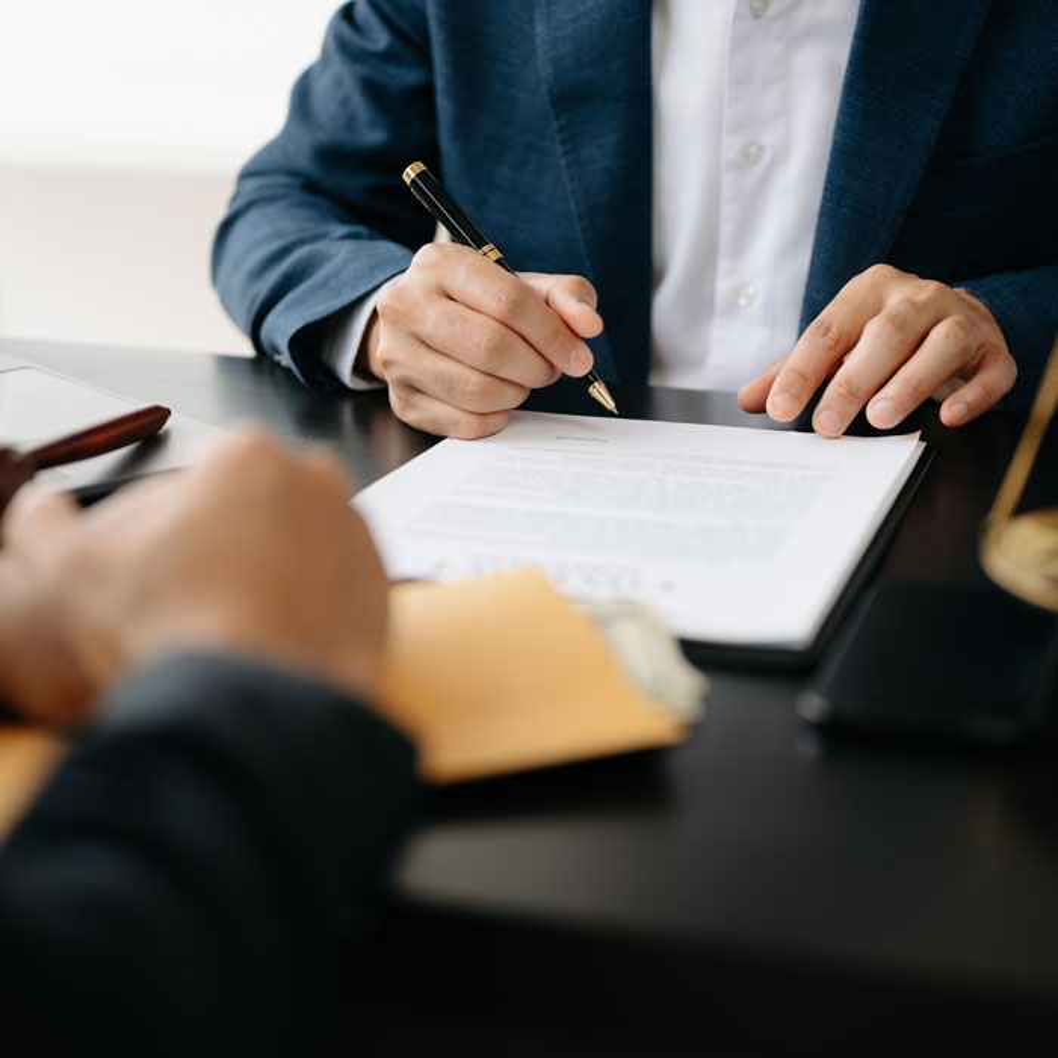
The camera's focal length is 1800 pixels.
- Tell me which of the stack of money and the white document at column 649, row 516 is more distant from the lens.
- The white document, it's more distant.
